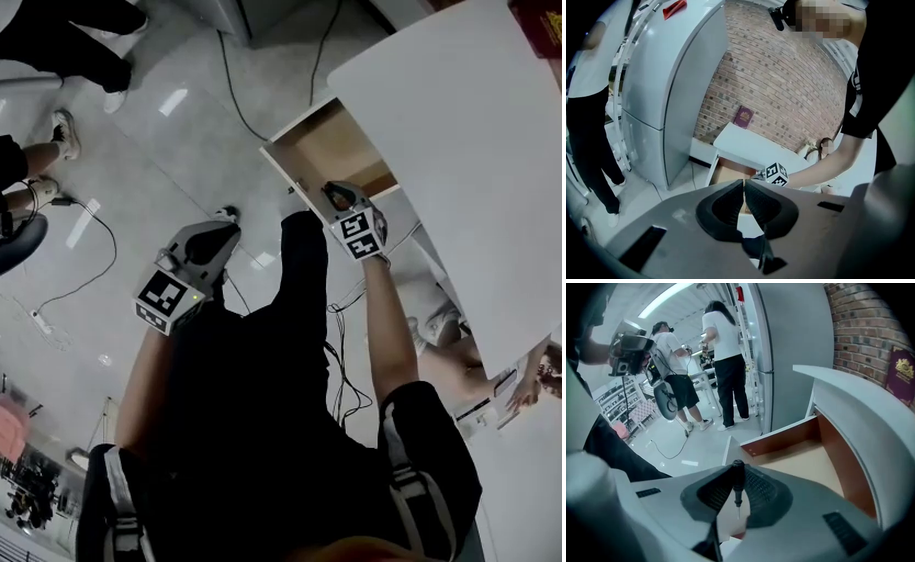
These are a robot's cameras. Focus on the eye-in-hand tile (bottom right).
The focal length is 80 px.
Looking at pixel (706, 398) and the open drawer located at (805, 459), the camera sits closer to the open drawer located at (805, 459).
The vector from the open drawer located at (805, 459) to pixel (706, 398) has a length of 220.6 cm.
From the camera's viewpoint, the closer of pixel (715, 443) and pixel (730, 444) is pixel (730, 444).
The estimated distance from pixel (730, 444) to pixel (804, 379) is 60.9 cm.
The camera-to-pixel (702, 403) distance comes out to 208.4 cm.
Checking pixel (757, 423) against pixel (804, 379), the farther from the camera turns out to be pixel (757, 423).
